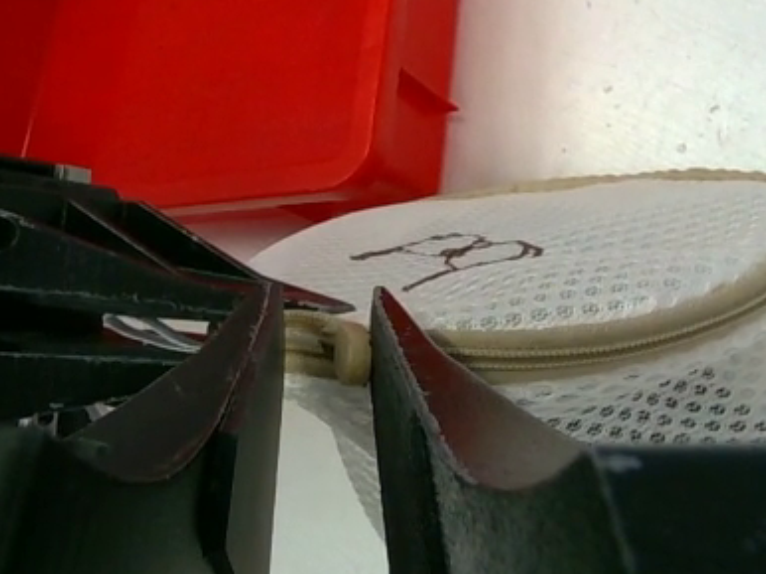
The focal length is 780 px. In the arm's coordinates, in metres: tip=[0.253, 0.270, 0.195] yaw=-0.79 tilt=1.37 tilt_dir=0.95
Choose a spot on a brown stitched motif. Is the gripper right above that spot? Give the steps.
Brown stitched motif: at (461, 251)
Going straight down, the gripper lands at: (653, 402)
Gap right in the picture ~ -0.004 m
Gap up in the picture ~ 0.024 m
Picture right, in the arm's axes = (cos(yaw), sin(yaw)) = (cos(-0.79), sin(-0.79)) = (0.704, -0.710)
Picture up, in the arm's axes = (-sin(yaw), cos(yaw)) = (0.710, 0.704)
Move = gap right * picture right + gap up * picture up = -0.004 * (0.704, -0.710) + 0.024 * (0.710, 0.704) = (0.014, 0.020) m
New position = tip + move = (0.253, 0.270) + (0.014, 0.020) = (0.267, 0.290) m
Distance to move = sqrt(0.014**2 + 0.020**2) = 0.024 m
Lined up (within 0.02 m)? 0.024 >= 0.02, so no
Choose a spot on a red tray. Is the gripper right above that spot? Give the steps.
Red tray: at (209, 4)
Going straight down, the gripper lands at: (653, 402)
Gap right in the picture ~ -0.245 m
Gap up in the picture ~ 0.287 m
Picture right, in the arm's axes = (cos(yaw), sin(yaw)) = (cos(-0.79), sin(-0.79)) = (0.704, -0.710)
Picture up, in the arm's axes = (-sin(yaw), cos(yaw)) = (0.710, 0.704)
Move = gap right * picture right + gap up * picture up = -0.245 * (0.704, -0.710) + 0.287 * (0.710, 0.704) = (0.031, 0.376) m
New position = tip + move = (0.253, 0.270) + (0.031, 0.376) = (0.284, 0.646) m
Distance to move = sqrt(0.031**2 + 0.376**2) = 0.377 m
Lined up (within 0.02 m)? 0.377 >= 0.02, so no
